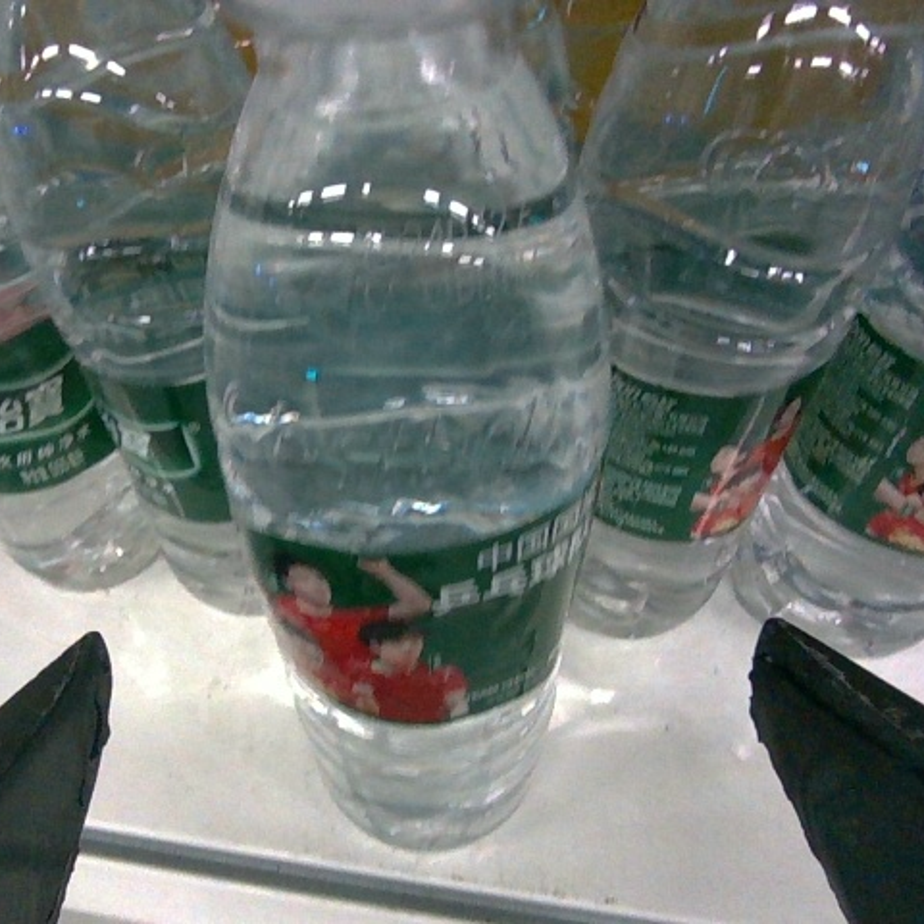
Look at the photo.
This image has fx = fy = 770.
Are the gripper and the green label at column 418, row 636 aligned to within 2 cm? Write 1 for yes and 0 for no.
1

